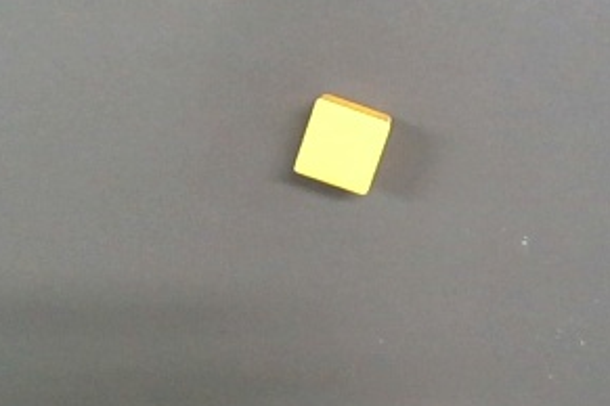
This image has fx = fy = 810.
### How wide does the small yellow cube block at (342, 147) measure?
5.0cm

